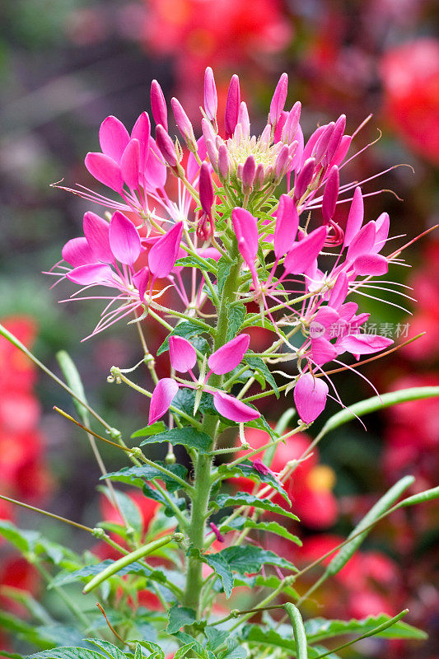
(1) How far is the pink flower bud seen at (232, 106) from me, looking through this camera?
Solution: Approximately 42.9 centimeters.
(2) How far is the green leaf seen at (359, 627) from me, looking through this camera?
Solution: Approximately 44.9 centimeters.
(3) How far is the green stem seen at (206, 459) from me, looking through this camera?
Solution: Approximately 43.1 centimeters.
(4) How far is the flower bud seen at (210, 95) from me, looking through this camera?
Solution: Approximately 43.8 centimeters.
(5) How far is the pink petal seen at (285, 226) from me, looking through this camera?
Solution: Approximately 38.4 centimeters.
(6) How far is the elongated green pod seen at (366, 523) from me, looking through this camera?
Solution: Approximately 47.2 centimeters.
